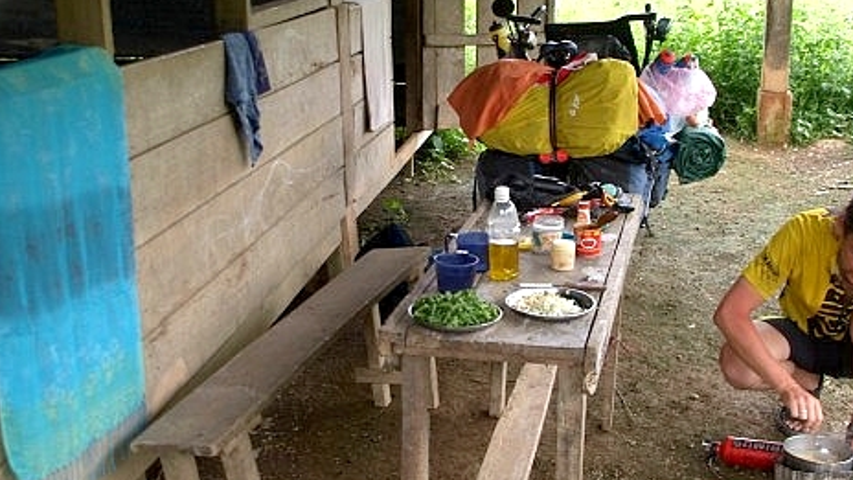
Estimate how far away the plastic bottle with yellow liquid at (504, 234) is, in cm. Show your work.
Opposite edges: (503, 185), (503, 283)
True size: about 31.5 cm
Size in the image = 283 - 185 = 98 px
Focal length: about 1090 px
Depth = focal length * true size / size in the image = 1090 * 31.5 / 98 = 350.4 cm
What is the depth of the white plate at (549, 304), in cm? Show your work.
Opposite edges: (504, 302), (594, 306)
True size: about 27.5 cm
Size in the image = sqrt((594 - 504)^2 + (306 - 302)^2) = 90 px
Depth = focal length * true size / size in the image = 1090 * 27.5 / 90 = 333.1 cm
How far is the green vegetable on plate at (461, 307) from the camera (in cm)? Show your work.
Opposite edges: (411, 317), (500, 308)
True size: about 25.6 cm
Size in the image = sqrt((500 - 411)^2 + (317 - 308)^2) = 89 px
Depth = focal length * true size / size in the image = 1090 * 25.6 / 89 = 313.5 cm
